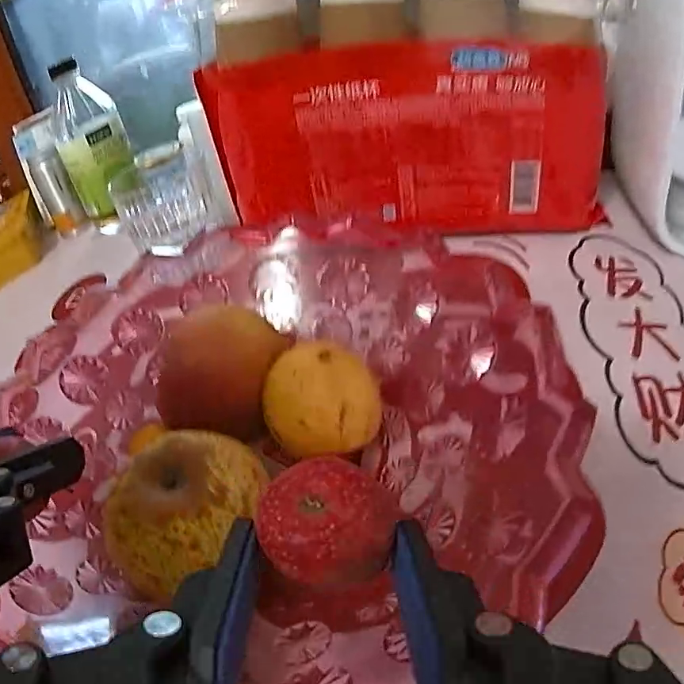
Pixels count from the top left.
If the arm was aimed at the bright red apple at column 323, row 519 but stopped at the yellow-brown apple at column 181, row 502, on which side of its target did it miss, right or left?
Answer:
Left.
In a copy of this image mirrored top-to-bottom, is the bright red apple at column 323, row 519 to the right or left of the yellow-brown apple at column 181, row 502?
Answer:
Right.
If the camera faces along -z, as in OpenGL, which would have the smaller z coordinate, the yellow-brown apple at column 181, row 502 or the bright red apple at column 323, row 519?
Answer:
The yellow-brown apple.
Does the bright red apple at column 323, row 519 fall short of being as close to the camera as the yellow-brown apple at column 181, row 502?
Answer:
No.
